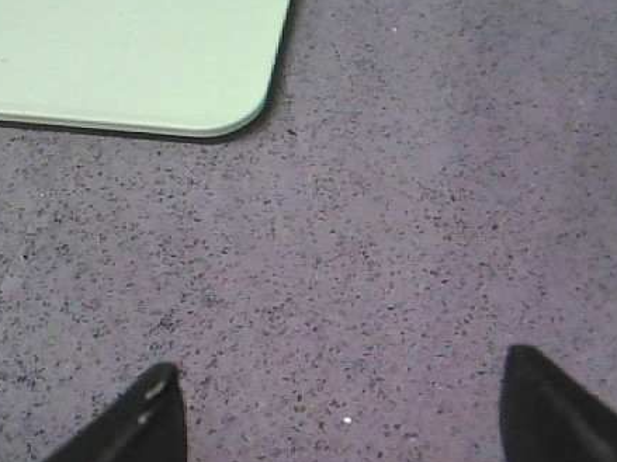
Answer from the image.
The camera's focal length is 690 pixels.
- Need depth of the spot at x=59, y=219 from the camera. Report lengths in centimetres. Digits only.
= 35.9
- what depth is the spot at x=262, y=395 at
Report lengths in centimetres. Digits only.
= 29.9
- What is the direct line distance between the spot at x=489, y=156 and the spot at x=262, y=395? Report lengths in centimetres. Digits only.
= 18.0
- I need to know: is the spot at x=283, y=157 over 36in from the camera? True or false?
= False
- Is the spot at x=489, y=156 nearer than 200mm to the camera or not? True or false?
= False
